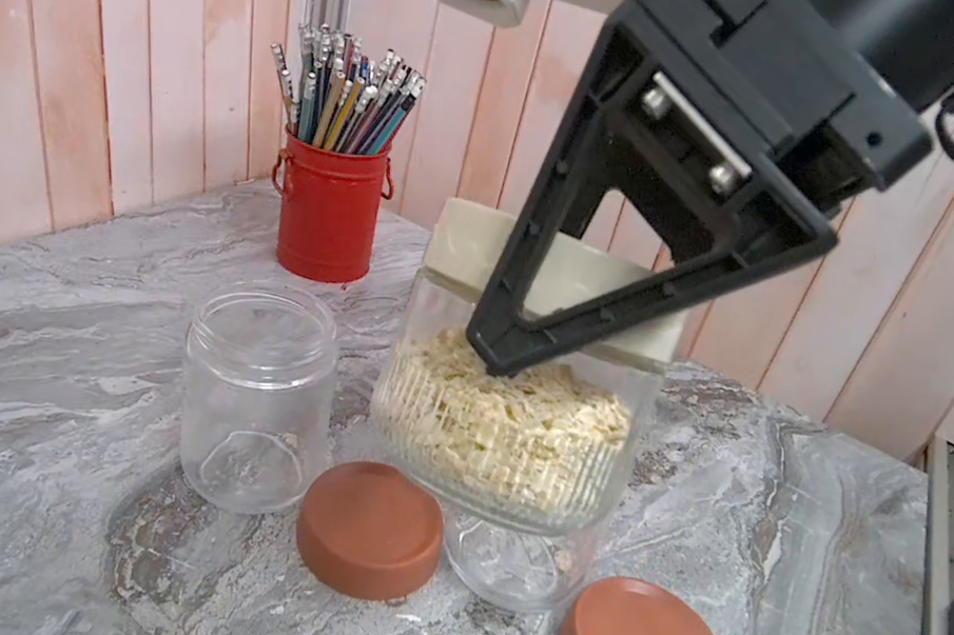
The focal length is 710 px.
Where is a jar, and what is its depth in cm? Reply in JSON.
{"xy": [259, 337], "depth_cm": 36.9}
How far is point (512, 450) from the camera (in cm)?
19.3
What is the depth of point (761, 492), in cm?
51.0
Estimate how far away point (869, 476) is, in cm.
55.4
